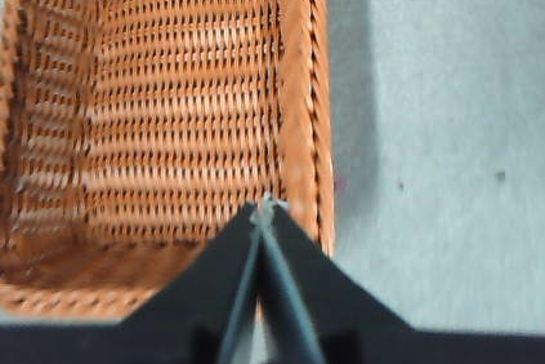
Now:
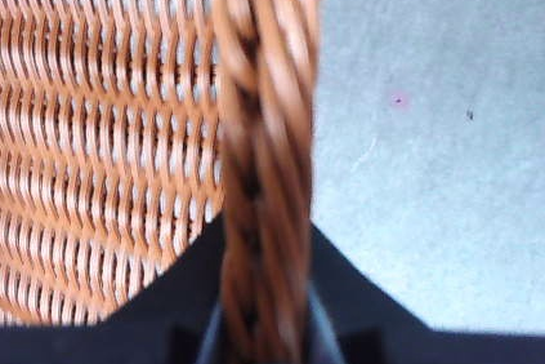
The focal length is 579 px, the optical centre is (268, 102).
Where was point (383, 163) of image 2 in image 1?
hidden
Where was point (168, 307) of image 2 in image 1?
on the gripper
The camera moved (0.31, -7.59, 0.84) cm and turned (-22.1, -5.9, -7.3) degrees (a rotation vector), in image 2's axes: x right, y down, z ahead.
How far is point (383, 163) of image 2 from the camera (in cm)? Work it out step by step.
Match in image 1: hidden, so can't triangulate
Depth by eye ≈ 32.7 cm
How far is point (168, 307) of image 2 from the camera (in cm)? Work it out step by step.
Match in image 1: it moves with the camera, so can't triangulate
Depth by eye ≈ 8.4 cm
